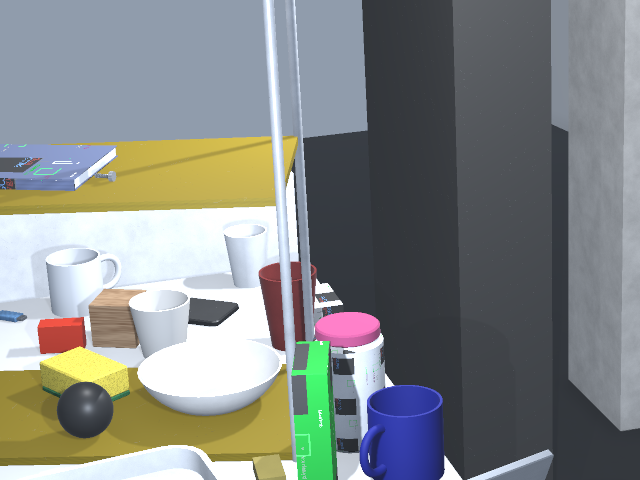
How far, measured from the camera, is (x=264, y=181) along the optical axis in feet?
5.663

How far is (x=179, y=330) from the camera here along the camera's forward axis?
6.731 ft

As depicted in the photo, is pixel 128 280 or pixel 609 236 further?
pixel 609 236

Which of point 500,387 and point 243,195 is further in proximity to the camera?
point 500,387

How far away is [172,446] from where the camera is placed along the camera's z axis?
175.6 cm

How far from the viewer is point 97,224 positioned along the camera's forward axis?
7.875ft

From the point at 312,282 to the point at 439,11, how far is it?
962mm

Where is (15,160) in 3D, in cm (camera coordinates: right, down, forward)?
(-35.9, -9.4, 181.5)

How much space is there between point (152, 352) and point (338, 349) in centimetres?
40.4

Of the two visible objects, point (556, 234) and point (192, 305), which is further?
point (556, 234)

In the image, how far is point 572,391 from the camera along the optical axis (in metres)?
4.108

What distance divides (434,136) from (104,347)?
1.065 m

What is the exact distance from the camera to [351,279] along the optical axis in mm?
4996

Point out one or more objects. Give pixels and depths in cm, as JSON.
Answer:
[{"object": "cube", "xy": [113, 319], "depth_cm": 210.0}]

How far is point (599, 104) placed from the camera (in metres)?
3.730

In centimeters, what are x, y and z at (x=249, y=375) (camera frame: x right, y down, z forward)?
(-8.9, 17.1, 194.4)

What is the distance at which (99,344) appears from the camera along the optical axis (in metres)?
2.118

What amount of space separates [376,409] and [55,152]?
0.492 m
